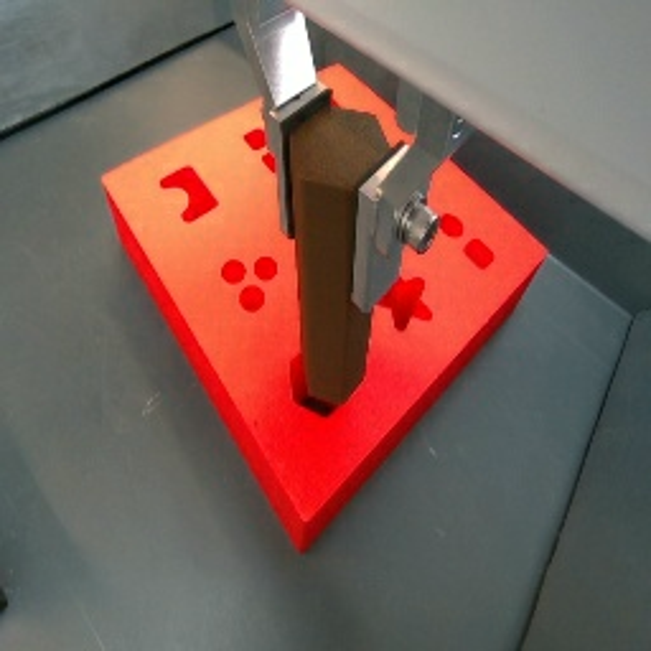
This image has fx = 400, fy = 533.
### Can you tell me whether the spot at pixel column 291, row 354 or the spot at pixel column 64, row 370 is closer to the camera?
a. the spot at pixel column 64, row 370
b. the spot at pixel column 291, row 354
b.

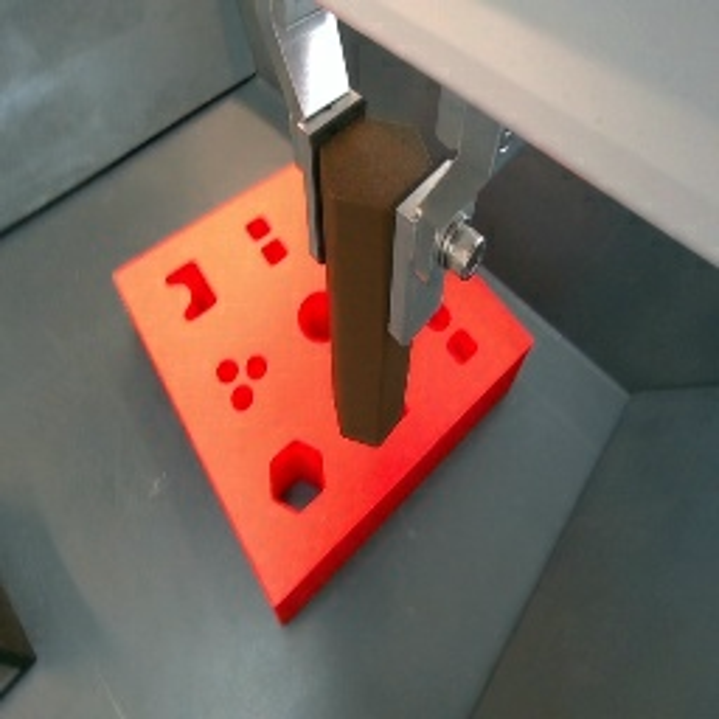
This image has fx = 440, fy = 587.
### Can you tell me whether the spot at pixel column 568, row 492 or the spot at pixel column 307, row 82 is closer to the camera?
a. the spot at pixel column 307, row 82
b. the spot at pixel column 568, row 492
a.

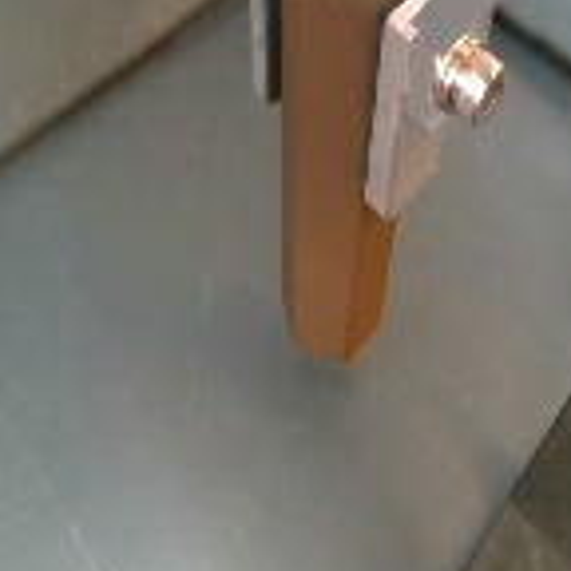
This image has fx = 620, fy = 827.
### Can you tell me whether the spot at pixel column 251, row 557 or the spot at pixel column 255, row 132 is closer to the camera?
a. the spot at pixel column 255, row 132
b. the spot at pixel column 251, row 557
b.

